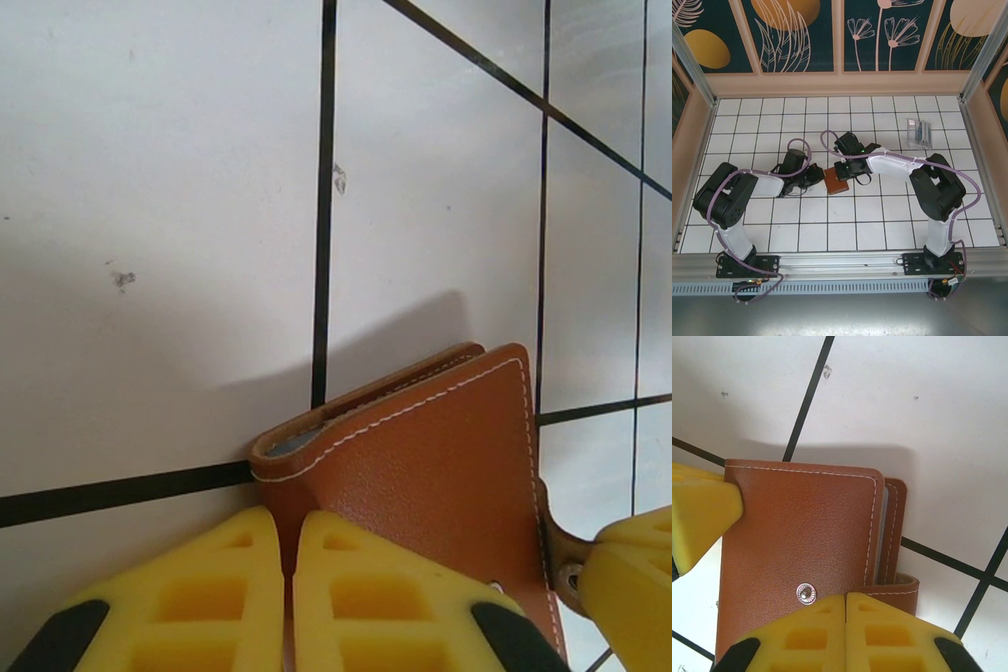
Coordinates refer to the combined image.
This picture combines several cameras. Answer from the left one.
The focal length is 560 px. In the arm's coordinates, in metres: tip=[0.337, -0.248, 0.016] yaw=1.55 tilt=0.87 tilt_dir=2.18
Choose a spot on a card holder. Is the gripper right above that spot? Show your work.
Card holder: pixel (438, 462)
Spot straight below the gripper: (260, 530)
Gap right in the picture: about 0.032 m
Gap up in the picture: about 0.010 m
Picture right, in the arm's axes = (cos(yaw), sin(yaw)) = (cos(1.55), sin(1.55)) = (0.021, 1.000)
Picture up, in the arm's axes = (-sin(yaw), cos(yaw)) = (-1.000, 0.021)
Move = gap right * picture right + gap up * picture up = 0.032 * (0.021, 1.000) + 0.010 * (-1.000, 0.021) = (-0.009, 0.032) m
New position = tip + move = (0.337, -0.248) + (-0.009, 0.032) = (0.328, -0.216) m
Distance to move = sqrt((-0.009)^2 + 0.032^2) = 0.033 m
Lined up (within 0.02 m)? 0.033 >= 0.02, so no
